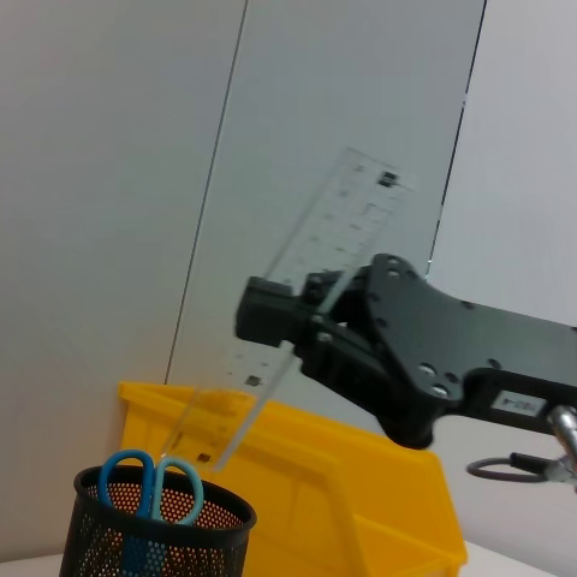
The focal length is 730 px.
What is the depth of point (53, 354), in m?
0.480
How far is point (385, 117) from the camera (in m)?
0.747
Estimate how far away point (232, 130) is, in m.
0.578
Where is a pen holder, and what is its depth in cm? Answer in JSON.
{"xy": [112, 541], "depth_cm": 29.4}
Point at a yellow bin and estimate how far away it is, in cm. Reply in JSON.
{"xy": [346, 501], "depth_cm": 40.0}
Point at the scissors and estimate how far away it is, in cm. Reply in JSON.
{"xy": [136, 546], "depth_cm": 29.0}
